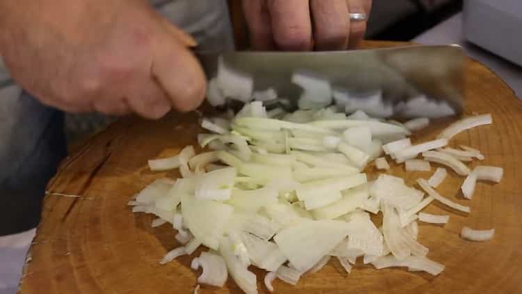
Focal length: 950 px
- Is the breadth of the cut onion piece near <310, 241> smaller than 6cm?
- Yes.
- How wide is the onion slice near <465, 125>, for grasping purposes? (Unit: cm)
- Maybe 0.7cm.
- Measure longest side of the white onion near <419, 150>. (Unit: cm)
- That's around 3.8cm.
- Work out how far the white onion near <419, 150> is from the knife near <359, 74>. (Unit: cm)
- It comes to 6.8cm.
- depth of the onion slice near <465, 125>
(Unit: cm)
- Looks like 68.6cm.
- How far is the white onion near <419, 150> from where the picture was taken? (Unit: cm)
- About 66.9cm from the camera.
